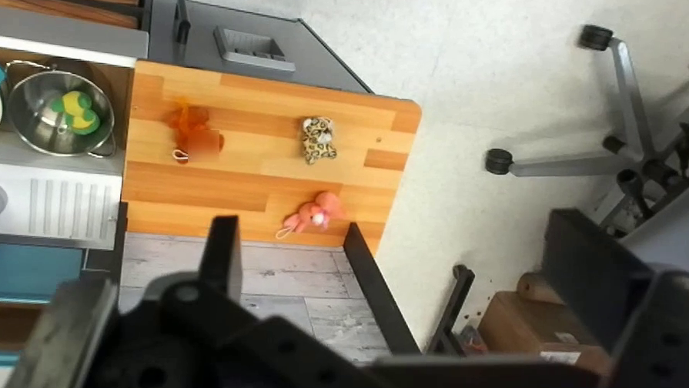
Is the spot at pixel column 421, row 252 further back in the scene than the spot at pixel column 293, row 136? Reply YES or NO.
YES
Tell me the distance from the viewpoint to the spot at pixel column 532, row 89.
4.5 ft
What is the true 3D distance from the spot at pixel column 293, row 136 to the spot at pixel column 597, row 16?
3.1 ft
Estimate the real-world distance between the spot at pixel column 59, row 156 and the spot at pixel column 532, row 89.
3.5 ft
